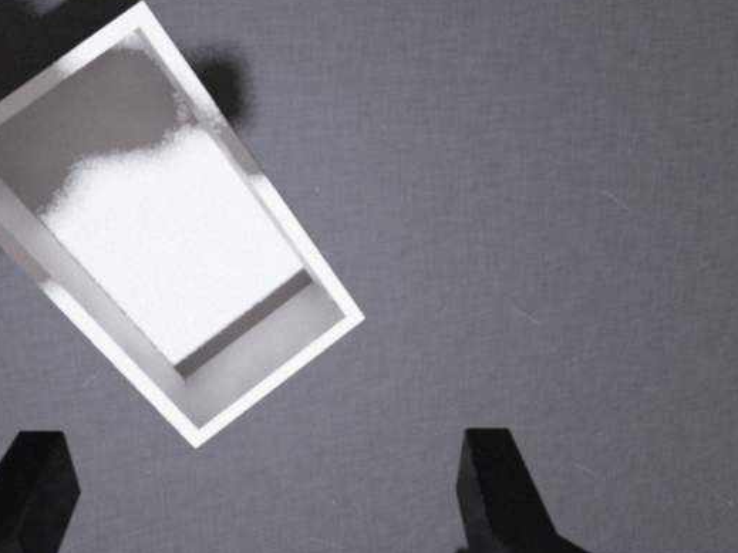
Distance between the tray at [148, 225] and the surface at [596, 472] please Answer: 29.3 centimetres.
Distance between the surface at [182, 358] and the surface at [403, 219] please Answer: 11.3 centimetres.
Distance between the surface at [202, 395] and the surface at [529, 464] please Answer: 20.0 centimetres.
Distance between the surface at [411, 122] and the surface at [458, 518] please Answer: 21.6 centimetres.
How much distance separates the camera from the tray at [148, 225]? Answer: 25.3 centimetres.
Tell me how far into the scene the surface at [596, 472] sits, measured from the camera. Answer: 39.7 centimetres.
